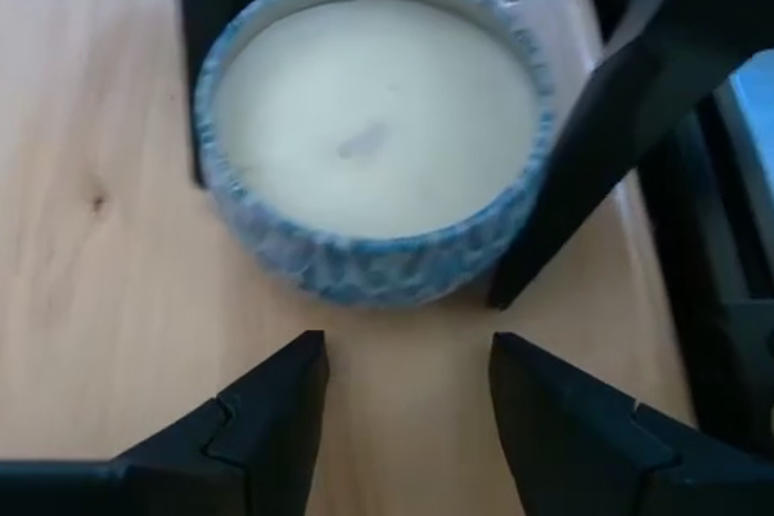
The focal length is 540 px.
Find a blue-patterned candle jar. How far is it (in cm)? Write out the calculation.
Pixel: (374, 116)
Edges: (198, 135), (552, 135)
Size in pixels = 552 - 198 = 354 px
Actual size: about 5.2 cm
Depth = focal length * actual size / size in pixels = 540 * 5.2 / 354 = 7.9 cm
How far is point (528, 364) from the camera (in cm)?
9.0
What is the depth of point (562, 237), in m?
0.090
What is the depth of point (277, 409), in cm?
7.1
